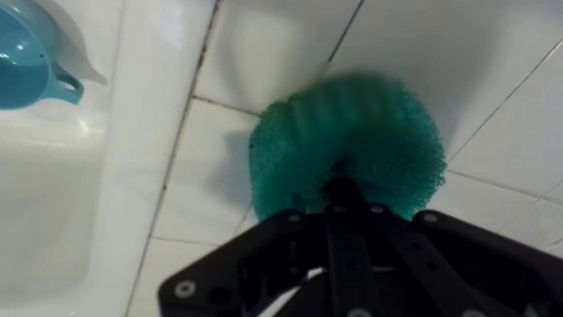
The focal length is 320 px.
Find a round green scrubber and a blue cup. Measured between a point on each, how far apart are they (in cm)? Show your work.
Round green scrubber: at (350, 129), depth ≈ 14.0 cm
Blue cup: at (36, 80), depth ≈ 28.6 cm
Offset in the image plane ≈ 25.4 cm
Depth offset = 28.6 − 14.0 = 14.6 cm
Total distance = √(offset in the image plane² + depth offset²) = √(25.4² + 14.6²) = 29.3 cm
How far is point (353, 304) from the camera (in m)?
0.072
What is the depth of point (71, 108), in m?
0.338
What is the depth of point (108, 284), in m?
0.241
